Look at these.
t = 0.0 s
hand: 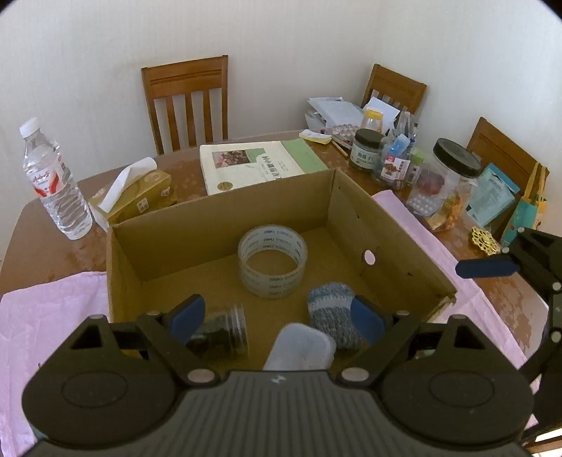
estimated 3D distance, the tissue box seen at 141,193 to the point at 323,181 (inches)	10.7
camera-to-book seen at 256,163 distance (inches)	19.2
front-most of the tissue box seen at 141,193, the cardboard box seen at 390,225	cardboard box
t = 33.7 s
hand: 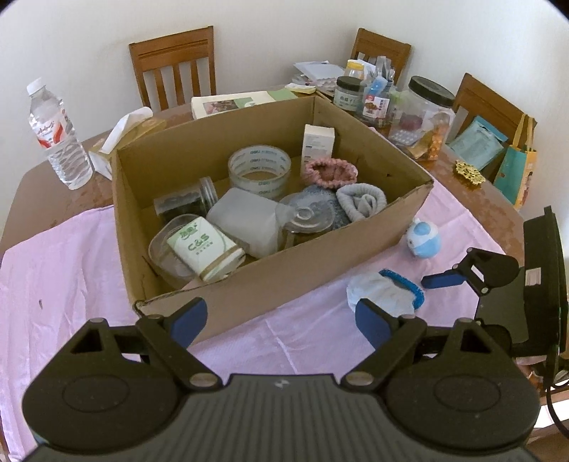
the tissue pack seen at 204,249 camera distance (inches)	9.0
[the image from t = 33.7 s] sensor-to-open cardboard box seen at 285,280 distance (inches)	8.4
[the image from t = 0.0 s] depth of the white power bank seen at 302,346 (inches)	6.9
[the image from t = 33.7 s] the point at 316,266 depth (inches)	8.6
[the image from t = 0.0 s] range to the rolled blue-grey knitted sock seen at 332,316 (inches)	10.2
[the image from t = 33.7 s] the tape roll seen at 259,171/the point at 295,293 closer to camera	point at 295,293
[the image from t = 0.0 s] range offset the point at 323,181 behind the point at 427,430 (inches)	11.8
